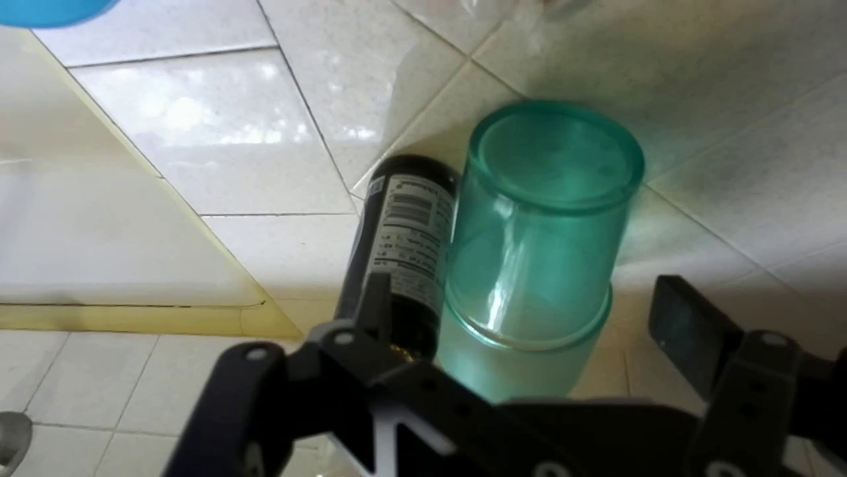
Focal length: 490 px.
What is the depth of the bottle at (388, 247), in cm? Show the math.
Actual size ~ 4.1 cm
Opposite edges: (355, 239), (446, 263)
Size in pixels = sqrt((446 - 355)**2 + (263 - 239)**2) = 94 px
Distance = focal length * actual size / size in pixels = 490 * 4.1 / 94 = 21.4 cm
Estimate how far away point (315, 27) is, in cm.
18.7
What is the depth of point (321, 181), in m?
0.260
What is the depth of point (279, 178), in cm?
26.3
